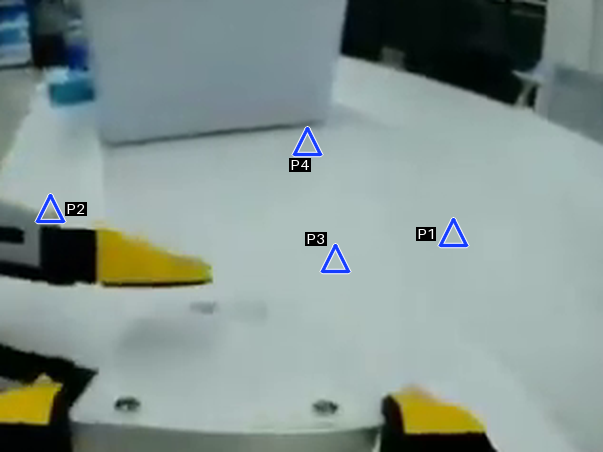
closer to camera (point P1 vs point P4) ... Point P1
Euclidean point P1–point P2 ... 37.9 cm
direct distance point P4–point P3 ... 28.2 cm
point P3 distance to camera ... 30.2 cm
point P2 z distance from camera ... 32.9 cm
